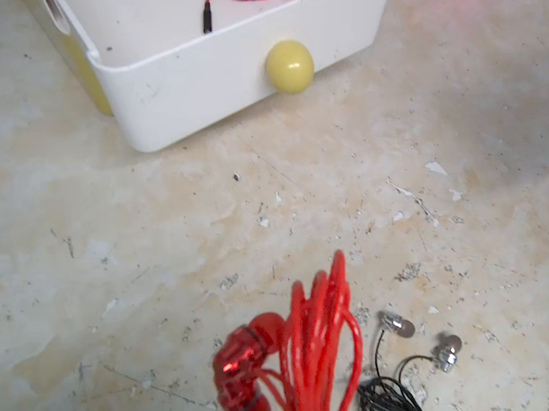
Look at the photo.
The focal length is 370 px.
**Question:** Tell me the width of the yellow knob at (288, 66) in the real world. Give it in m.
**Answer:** Around 0.030m.

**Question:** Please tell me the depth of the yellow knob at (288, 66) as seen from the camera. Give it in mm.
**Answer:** Around 224mm.

